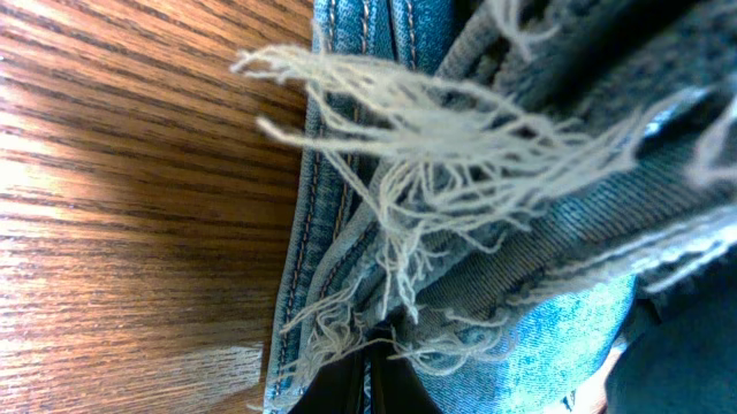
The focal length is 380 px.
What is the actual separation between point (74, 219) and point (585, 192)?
0.09m

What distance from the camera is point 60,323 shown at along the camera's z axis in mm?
61

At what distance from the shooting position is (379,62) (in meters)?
0.07

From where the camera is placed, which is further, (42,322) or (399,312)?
(399,312)

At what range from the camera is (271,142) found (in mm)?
70

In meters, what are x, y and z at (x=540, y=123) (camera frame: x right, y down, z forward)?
(0.032, -0.016, 0.069)

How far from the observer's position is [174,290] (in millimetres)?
70

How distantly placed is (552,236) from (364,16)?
0.184 feet

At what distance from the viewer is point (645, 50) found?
2.35 inches

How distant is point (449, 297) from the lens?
0.09 m

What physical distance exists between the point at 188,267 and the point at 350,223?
34 mm

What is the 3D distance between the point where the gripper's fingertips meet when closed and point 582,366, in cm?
5.9

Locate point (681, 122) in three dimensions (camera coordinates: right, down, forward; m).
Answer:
(0.050, -0.014, 0.060)

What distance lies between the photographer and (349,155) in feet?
0.26

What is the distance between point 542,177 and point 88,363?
9.0 cm

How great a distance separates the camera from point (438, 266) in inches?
3.37

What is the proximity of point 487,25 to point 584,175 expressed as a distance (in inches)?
1.29

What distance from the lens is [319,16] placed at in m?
0.07

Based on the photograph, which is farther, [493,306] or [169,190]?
[493,306]

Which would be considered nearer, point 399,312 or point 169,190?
point 169,190

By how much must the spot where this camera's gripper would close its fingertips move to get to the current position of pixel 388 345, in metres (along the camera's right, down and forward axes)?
(0.005, -0.005, -0.017)

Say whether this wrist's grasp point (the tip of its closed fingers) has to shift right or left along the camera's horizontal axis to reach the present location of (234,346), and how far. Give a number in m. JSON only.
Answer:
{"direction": "left", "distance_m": 0.030}

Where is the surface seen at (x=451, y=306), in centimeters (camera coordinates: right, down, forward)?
(1.9, 2.3, 8.6)
